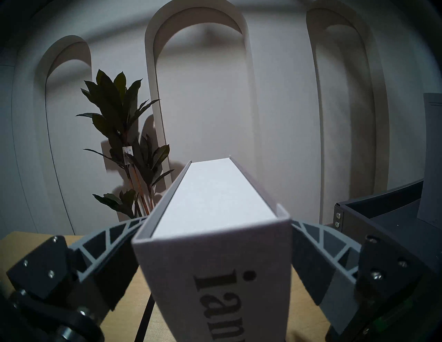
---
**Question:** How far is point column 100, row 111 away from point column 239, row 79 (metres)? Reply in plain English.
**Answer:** Approximately 1.3m.

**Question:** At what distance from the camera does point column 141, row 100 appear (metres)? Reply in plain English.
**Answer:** Point column 141, row 100 sits about 1.2m away.

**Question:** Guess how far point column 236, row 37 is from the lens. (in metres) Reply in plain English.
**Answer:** Roughly 1.3m from the viewpoint.

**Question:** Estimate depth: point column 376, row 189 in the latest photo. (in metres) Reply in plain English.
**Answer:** Its depth is about 1.5m.

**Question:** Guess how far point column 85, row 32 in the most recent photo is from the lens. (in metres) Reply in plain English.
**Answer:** Roughly 1.1m from the viewpoint.

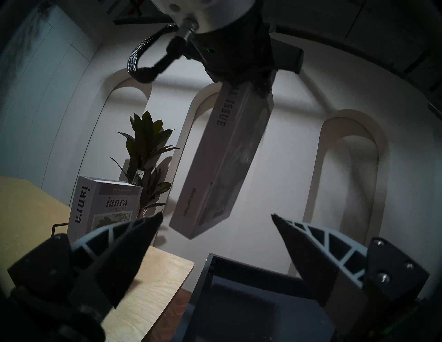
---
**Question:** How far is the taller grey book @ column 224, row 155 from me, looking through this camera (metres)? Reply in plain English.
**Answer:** Roughly 0.2m.

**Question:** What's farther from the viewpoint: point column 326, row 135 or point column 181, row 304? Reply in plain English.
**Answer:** Probably point column 326, row 135.

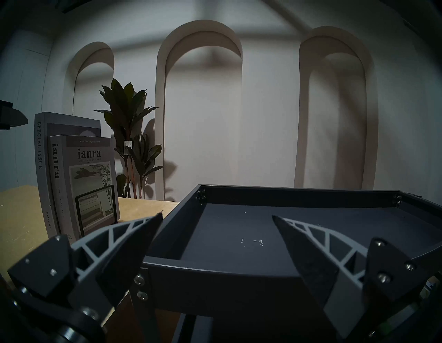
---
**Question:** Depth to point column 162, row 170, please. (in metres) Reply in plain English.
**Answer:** That's 1.8m.

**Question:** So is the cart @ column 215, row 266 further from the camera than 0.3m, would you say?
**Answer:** No.

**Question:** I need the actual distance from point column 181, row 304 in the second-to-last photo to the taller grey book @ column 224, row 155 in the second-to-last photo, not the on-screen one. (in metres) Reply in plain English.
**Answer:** About 1.7m.

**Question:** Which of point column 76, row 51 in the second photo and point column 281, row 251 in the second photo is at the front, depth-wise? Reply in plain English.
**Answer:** Point column 281, row 251 in the second photo, I think.

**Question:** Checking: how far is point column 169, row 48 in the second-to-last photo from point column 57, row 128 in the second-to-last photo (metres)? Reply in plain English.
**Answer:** I get 2.8m.

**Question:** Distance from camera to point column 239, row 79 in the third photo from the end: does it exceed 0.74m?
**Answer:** Yes.

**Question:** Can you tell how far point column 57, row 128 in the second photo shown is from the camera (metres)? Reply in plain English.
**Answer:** Close to 1.9m.

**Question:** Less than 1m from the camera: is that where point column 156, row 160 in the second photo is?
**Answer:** No.

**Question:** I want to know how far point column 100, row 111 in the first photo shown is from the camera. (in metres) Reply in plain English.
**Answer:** The depth is 1.4m.

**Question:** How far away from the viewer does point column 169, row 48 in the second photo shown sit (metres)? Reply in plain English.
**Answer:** Point column 169, row 48 in the second photo shown sits about 0.1m away.

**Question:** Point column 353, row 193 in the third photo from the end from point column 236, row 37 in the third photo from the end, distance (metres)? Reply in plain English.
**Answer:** About 1.9m.

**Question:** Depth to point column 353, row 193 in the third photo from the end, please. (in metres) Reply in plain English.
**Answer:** Looks like 1.6m.

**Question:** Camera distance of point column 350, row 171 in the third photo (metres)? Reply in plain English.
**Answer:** It's roughly 1.6m from the lens.

